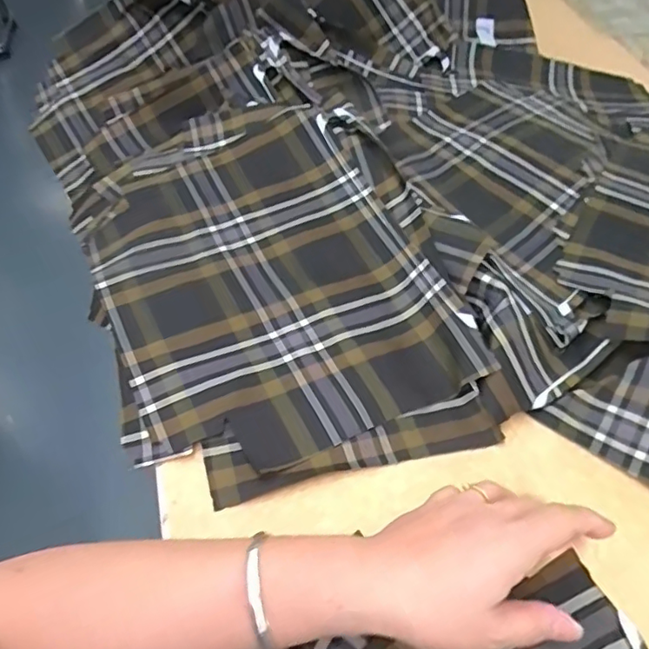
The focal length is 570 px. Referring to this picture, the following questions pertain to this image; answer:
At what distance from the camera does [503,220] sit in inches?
22.79

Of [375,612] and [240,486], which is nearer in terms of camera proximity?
[375,612]

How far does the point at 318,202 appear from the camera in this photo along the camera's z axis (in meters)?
0.568

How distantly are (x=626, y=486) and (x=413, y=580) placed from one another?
22.9cm

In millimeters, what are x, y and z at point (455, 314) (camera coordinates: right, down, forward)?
(107, -9, 470)

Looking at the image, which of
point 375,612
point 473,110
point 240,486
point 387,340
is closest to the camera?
point 375,612

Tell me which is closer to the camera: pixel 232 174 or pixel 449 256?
pixel 449 256

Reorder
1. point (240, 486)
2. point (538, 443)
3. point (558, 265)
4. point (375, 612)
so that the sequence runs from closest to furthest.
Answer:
point (375, 612) → point (240, 486) → point (538, 443) → point (558, 265)

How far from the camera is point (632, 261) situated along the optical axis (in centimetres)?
54.2

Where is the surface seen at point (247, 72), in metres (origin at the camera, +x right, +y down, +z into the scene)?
(-0.090, -0.291, 0.649)

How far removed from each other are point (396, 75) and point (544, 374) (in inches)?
17.87

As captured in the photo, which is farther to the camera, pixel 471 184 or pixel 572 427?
pixel 471 184

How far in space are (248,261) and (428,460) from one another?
0.239 metres

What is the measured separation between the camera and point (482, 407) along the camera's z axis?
0.448 metres

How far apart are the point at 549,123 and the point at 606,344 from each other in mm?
307

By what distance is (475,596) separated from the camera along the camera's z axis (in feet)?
0.910

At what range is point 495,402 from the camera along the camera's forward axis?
44.3 centimetres

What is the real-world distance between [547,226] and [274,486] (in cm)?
38.0

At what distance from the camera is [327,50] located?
0.688 m

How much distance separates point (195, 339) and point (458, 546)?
0.267 m

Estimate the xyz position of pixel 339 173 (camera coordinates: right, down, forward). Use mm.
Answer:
(15, -155, 579)

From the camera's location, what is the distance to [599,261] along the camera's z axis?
54.3cm

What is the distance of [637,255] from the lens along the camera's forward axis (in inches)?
21.49
